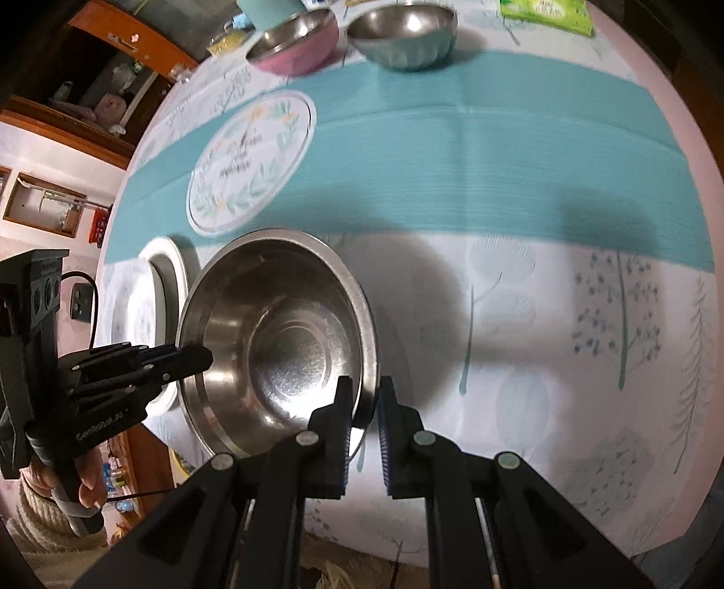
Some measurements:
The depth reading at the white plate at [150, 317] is 0.272 m.
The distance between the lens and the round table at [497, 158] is 0.162 m.
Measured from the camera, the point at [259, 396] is 0.184 m away.
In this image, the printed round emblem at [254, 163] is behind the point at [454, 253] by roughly 0.079 m.
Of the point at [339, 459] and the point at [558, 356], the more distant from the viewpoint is the point at [558, 356].
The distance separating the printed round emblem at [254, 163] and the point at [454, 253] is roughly 0.227 m.
